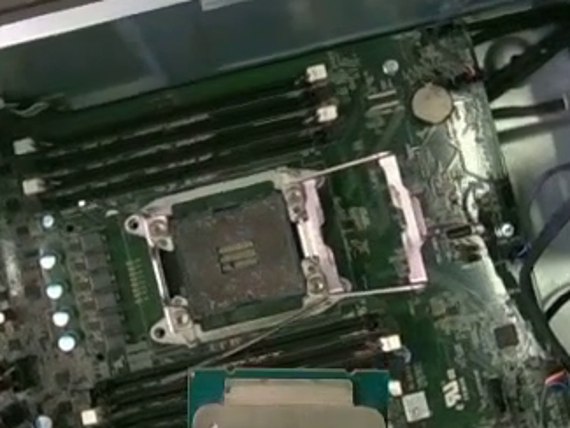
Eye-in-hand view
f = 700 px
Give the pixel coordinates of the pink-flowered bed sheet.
Pink-flowered bed sheet not visible

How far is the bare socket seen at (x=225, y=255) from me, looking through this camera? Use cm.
About 34.9 centimeters

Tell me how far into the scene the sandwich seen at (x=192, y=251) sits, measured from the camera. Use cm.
Not in view

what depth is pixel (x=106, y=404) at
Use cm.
About 33.5 centimeters

